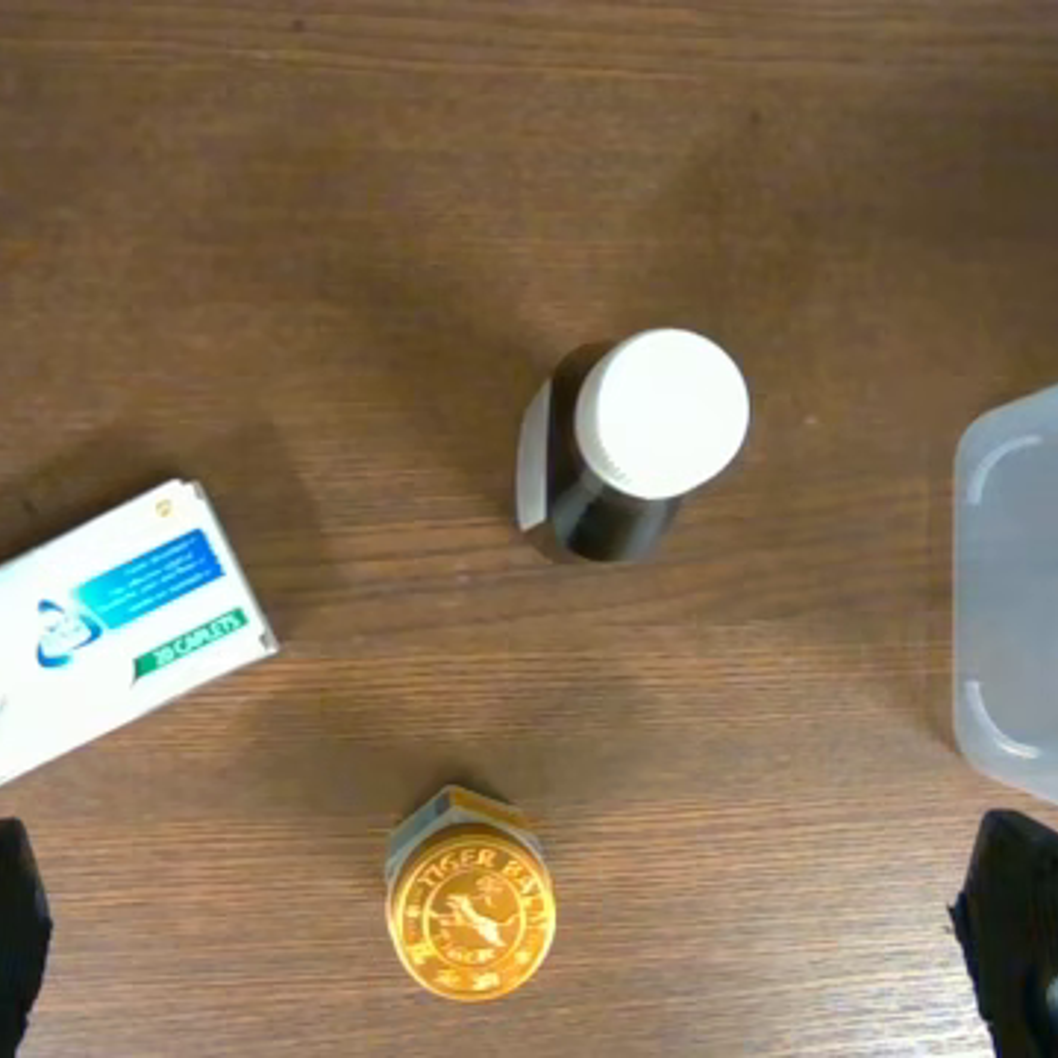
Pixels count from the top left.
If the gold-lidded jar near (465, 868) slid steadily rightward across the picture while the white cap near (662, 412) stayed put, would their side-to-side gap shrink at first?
Yes
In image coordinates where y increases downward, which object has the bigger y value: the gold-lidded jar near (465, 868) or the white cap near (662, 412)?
The gold-lidded jar
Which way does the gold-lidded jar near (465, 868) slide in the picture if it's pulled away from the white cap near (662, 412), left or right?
Left
